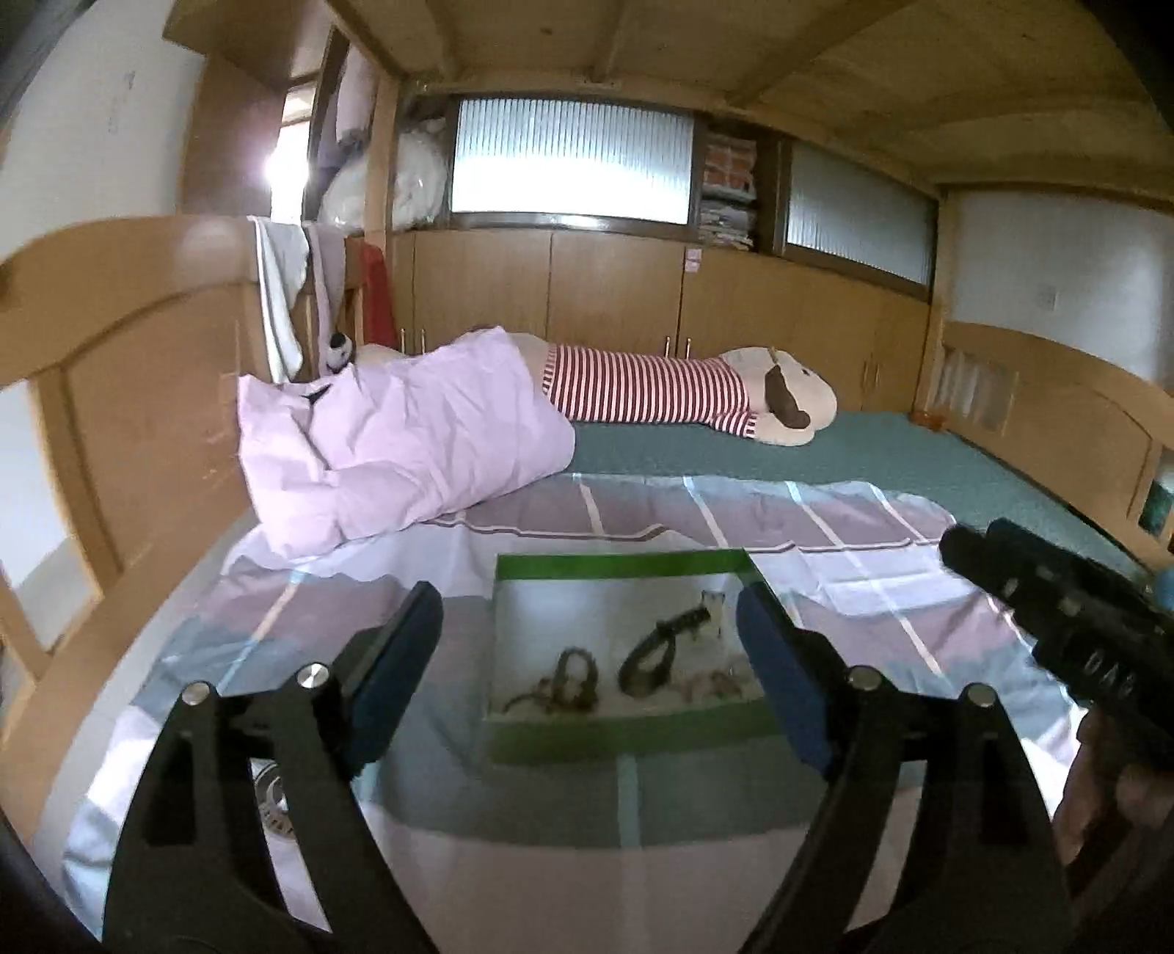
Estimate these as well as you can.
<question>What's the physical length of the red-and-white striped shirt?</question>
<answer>50.8 cm</answer>
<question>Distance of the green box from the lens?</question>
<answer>47.6 cm</answer>
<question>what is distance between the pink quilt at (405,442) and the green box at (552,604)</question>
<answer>31.9 cm</answer>
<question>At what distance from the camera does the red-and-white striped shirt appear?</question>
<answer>105.9 cm</answer>
